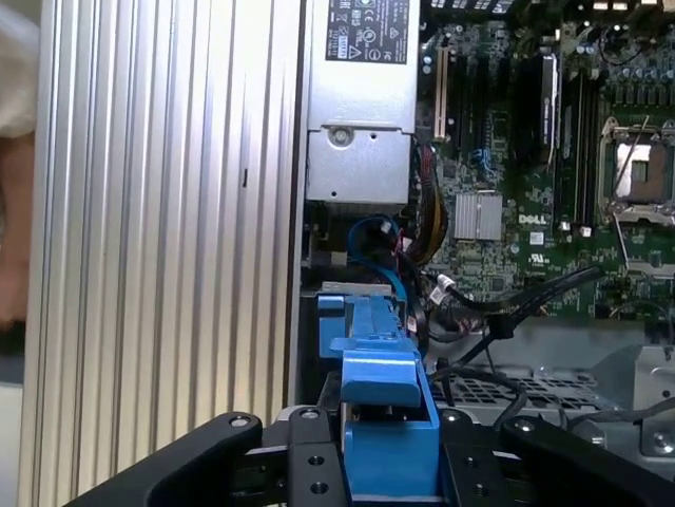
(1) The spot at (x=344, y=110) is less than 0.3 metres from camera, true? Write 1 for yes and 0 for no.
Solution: 1
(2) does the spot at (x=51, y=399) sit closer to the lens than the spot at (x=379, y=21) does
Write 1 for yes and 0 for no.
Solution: 0
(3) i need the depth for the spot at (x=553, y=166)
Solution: The photo places the spot at (x=553, y=166) at a depth of 0.394 metres.
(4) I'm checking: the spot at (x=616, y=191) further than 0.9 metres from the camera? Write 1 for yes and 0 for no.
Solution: 0
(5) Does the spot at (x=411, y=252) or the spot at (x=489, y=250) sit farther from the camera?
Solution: When the spot at (x=411, y=252) and the spot at (x=489, y=250) are compared by camera distance, the farther is the spot at (x=489, y=250).
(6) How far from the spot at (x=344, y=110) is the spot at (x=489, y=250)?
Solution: The real-world distance between the spot at (x=489, y=250) and the spot at (x=344, y=110) is approximately 0.218 metres.
